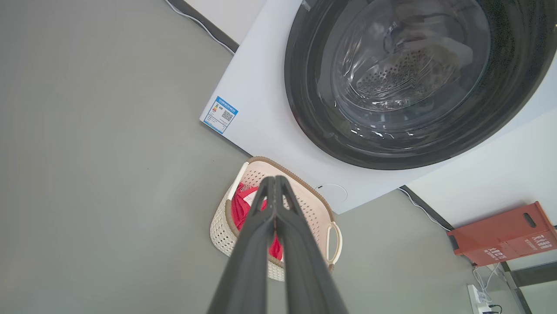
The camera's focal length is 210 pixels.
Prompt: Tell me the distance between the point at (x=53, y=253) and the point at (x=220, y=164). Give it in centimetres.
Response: 39.0 cm.

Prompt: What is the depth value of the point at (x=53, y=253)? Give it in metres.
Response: 0.328 m.

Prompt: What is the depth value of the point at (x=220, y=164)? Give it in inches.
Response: 25.1 in.

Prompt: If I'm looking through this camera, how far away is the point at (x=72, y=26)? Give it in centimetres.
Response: 60.1 cm.

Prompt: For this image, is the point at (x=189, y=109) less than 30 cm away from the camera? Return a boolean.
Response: False

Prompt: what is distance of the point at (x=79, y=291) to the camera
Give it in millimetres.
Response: 326 mm.

